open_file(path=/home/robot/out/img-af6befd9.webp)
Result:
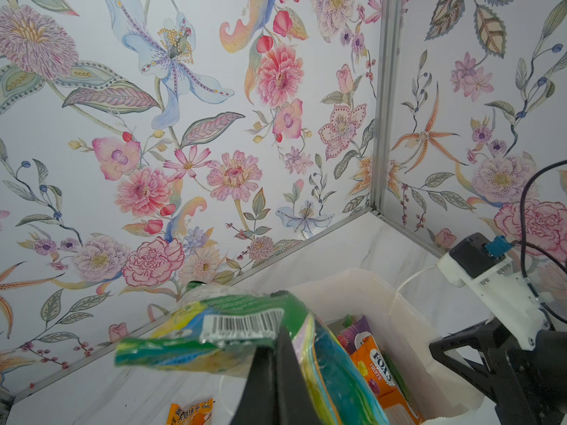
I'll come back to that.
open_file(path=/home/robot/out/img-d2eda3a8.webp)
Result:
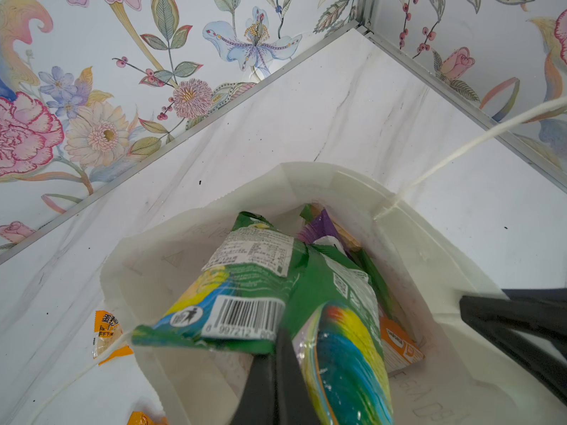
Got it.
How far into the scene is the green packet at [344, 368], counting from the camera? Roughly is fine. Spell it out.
Ten centimetres
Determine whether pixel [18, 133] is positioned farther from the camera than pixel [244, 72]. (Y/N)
N
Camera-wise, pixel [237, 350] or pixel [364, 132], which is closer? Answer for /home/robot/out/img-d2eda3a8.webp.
Pixel [237, 350]
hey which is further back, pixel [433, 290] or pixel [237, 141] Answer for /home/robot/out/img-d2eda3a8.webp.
Pixel [237, 141]
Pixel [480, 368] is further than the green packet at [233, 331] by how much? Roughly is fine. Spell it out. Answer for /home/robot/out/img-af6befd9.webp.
Eighteen centimetres
